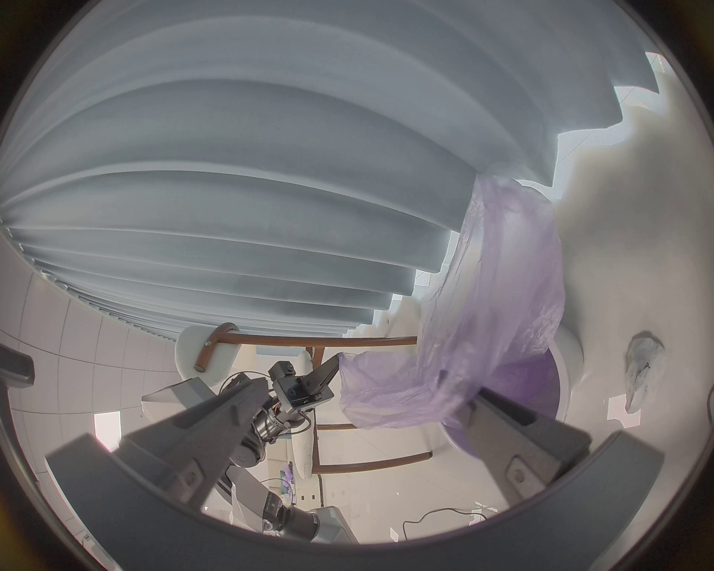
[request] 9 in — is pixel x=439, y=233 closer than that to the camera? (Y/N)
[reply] N
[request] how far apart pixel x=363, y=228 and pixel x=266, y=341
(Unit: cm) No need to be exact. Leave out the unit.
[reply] 36
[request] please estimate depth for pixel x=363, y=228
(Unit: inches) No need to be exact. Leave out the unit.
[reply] 17
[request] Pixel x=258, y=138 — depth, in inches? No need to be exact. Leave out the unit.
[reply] 9
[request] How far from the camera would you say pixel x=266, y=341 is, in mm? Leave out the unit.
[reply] 450
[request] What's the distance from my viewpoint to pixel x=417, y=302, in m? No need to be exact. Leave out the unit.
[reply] 0.70
